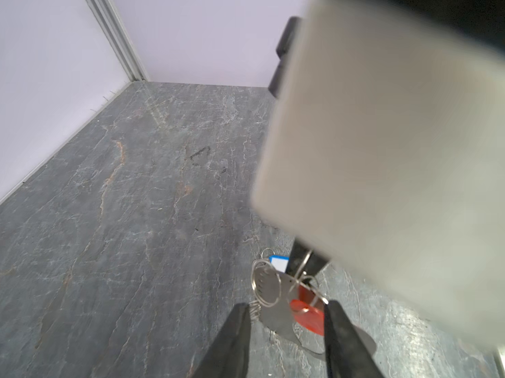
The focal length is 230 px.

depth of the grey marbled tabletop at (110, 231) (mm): 369
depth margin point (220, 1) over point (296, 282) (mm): 388
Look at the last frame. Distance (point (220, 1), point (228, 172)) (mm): 367
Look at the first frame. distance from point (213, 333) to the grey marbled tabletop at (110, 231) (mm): 217
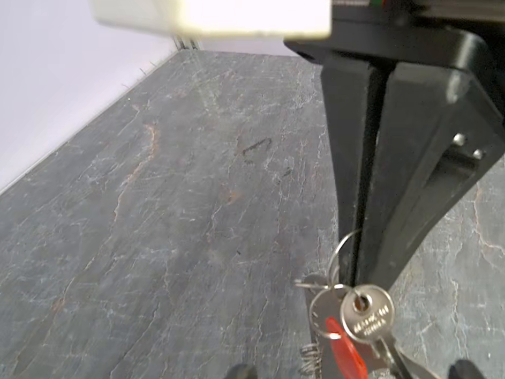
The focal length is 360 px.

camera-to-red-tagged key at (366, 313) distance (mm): 115
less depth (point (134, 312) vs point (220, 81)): point (134, 312)
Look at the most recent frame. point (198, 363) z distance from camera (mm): 307
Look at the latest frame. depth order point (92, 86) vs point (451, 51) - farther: point (92, 86)
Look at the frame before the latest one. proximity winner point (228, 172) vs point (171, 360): point (171, 360)
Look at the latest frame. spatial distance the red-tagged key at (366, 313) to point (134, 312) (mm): 288
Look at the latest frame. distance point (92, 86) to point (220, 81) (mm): 206
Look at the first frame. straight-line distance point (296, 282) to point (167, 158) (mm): 390
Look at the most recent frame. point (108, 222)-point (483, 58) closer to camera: point (483, 58)
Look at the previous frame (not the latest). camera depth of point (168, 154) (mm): 454
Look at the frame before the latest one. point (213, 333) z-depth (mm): 262
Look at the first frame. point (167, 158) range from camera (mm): 449
